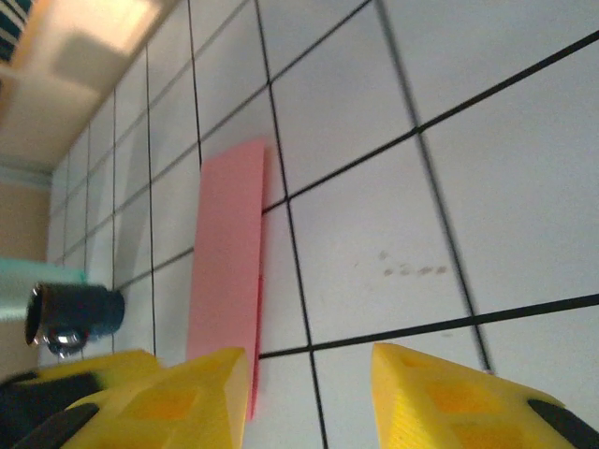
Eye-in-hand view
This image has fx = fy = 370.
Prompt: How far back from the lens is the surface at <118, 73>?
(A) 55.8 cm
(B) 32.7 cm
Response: A

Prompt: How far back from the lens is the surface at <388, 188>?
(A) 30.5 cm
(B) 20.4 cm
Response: B

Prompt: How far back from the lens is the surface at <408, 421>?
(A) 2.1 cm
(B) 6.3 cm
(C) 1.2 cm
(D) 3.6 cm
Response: B

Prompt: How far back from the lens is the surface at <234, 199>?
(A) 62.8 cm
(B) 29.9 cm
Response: B

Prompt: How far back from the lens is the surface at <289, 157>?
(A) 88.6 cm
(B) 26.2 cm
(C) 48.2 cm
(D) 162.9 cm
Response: B

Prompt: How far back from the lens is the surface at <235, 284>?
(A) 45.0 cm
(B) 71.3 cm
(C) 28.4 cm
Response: C

